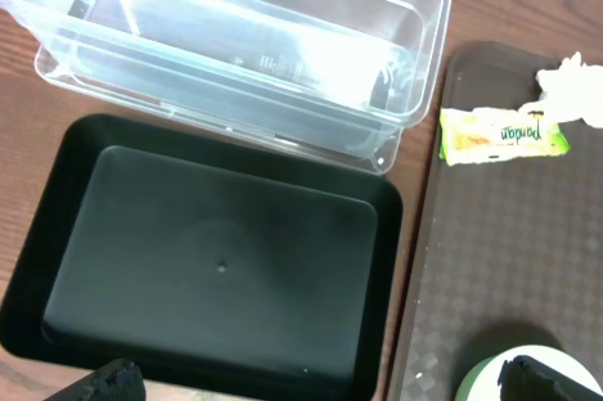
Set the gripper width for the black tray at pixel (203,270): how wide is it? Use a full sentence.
The width across the black tray at pixel (203,270) works out to 19.5 cm.

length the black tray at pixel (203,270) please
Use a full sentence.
Measured along its longest side, the black tray at pixel (203,270) is about 27.7 cm.

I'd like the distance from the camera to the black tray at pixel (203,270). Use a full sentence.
The black tray at pixel (203,270) appears at a camera distance of 34.2 cm.

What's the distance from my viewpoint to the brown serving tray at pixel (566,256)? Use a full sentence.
The z-distance from the camera to the brown serving tray at pixel (566,256) is 39.1 cm.

